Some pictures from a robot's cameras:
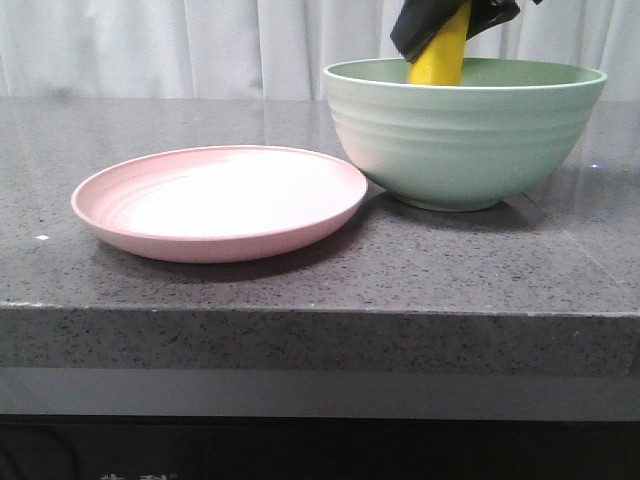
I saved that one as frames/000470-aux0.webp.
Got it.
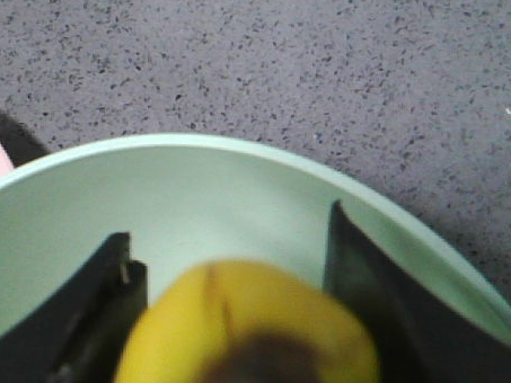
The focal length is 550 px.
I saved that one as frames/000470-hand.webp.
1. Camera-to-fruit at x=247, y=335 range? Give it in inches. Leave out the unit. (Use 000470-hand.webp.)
3.0
